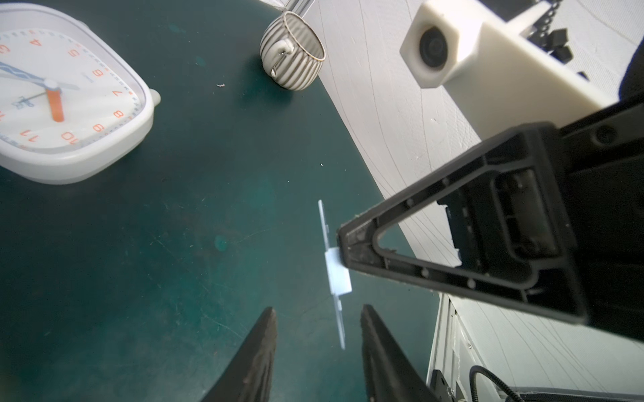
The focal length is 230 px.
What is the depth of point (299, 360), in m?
0.220
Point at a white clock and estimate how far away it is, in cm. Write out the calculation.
Pixel: (77, 102)
Edges: (80, 21), (80, 180)
Span in the image = 180 - 21 = 159 px
Physical span ~ 10.2 cm
Depth = focal length * physical span / span in the image = 230 * 10.2 / 159 = 14.8 cm
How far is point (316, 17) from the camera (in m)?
0.522
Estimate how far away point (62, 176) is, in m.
0.138
